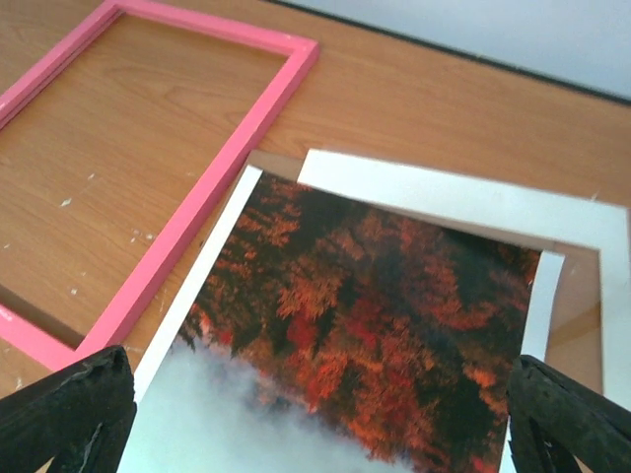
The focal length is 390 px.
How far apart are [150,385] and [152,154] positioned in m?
0.250

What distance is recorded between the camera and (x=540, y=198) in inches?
14.13

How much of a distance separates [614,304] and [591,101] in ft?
0.749

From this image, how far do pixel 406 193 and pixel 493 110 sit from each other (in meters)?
0.145

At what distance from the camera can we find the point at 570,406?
0.228 ft

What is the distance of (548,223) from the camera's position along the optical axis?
347 millimetres

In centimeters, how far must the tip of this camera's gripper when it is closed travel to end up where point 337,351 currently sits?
22.6

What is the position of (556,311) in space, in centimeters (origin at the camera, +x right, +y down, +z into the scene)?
(19.6, 6.3, 31.1)

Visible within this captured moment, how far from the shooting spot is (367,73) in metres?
0.458

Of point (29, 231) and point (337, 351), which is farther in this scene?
point (29, 231)

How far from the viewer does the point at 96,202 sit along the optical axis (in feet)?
1.344

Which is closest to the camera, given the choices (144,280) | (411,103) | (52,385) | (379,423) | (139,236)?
(52,385)

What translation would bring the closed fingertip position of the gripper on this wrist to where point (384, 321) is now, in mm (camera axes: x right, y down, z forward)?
(55, 40, 224)

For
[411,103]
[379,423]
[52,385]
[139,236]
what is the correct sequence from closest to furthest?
[52,385] → [379,423] → [139,236] → [411,103]

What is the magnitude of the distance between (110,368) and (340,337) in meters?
0.245

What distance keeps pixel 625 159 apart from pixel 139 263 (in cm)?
47.3

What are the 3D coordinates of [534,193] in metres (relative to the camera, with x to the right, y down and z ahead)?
(0.208, -0.039, 0.362)

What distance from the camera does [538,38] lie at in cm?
43.6

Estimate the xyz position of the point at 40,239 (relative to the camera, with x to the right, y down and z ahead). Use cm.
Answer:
(-28.4, 0.6, 39.4)

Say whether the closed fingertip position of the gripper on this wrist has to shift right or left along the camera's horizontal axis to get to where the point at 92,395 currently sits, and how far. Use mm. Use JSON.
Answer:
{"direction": "left", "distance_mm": 49}

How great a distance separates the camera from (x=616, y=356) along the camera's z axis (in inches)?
11.47

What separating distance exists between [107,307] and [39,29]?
48.9cm

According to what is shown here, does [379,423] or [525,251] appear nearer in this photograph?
[379,423]

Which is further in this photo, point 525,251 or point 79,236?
point 79,236

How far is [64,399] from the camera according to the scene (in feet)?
0.237

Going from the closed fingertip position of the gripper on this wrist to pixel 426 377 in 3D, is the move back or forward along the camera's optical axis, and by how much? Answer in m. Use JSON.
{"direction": "forward", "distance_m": 0.201}

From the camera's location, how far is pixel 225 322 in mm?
332
